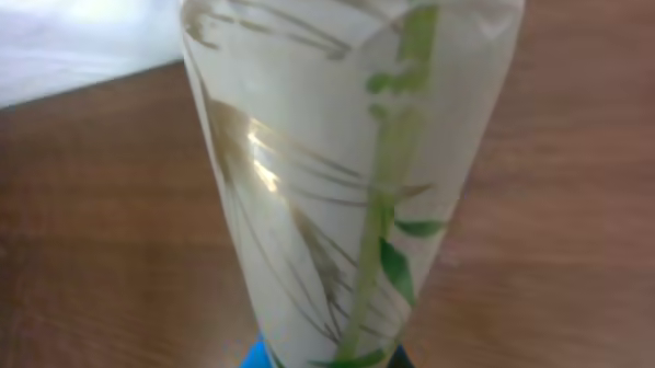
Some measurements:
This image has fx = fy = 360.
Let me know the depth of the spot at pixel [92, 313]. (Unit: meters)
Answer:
0.292 m
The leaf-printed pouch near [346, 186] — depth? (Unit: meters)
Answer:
0.176 m
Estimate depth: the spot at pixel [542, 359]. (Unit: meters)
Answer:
0.156 m
